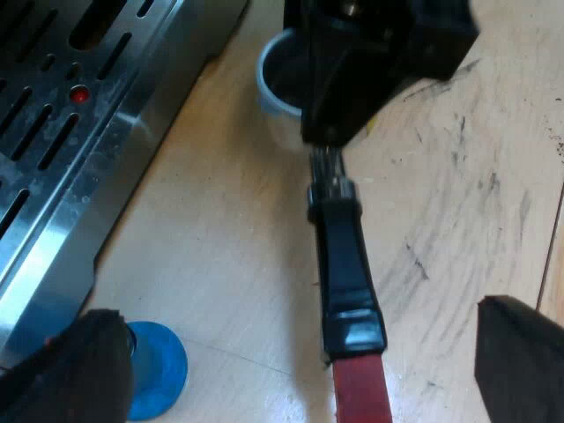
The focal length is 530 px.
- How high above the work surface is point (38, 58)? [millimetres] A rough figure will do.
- It's 56 millimetres up.
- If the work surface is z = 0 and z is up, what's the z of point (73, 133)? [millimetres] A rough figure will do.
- Its height is 56 millimetres.
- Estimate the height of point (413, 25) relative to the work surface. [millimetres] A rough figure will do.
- It's 187 millimetres up.
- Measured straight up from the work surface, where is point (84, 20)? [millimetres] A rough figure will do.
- It's 54 millimetres up.
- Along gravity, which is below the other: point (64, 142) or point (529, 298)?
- Point (529, 298) is lower.
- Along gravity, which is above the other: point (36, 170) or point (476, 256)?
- Point (36, 170) is higher.
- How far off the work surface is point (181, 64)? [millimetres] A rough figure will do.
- It's 39 millimetres up.
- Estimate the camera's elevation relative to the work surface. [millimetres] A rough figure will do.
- It's 297 millimetres up.
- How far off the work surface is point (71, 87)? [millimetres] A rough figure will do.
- Its height is 56 millimetres.
